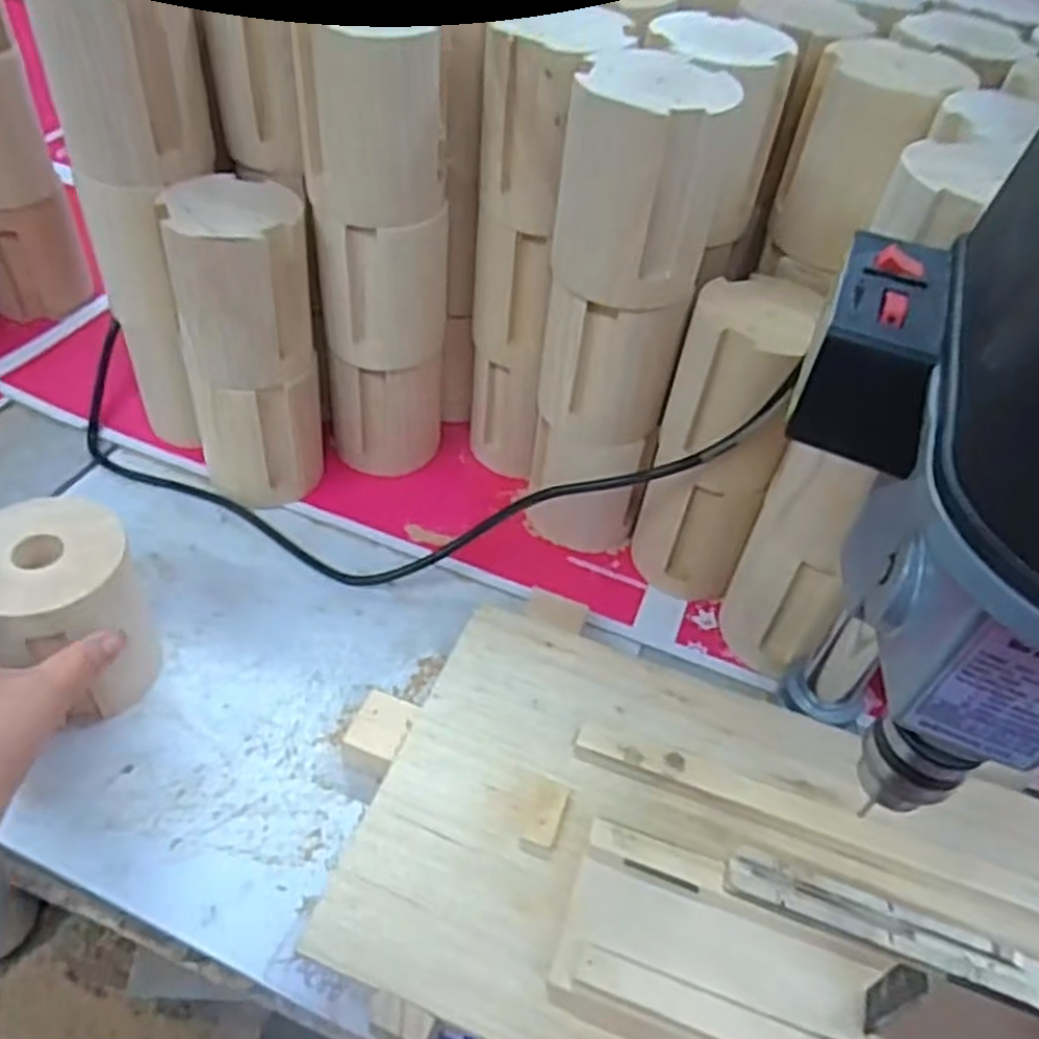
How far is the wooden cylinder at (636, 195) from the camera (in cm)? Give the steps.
Endpoints: (664, 50), (606, 307)
Actual span ≈ 13.2 cm
Span in the image = √((664 - 606)² + (307 - 50)²) = 263 px
Focal length ≈ 840 px
Depth = focal length × actual span / span in the image = 840 × 13.2 / 263 = 42.2 cm
